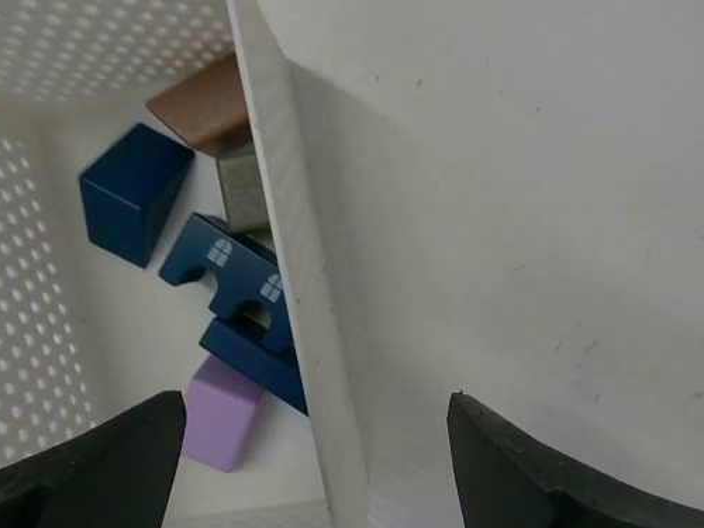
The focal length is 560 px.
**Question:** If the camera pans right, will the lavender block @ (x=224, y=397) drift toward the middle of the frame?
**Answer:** no

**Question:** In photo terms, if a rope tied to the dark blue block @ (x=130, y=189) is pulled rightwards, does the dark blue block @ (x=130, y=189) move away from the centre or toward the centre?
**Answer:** toward the centre

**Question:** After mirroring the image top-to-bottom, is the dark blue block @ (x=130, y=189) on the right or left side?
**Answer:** left

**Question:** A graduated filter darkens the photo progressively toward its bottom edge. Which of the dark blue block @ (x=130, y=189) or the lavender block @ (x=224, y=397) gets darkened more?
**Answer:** the lavender block

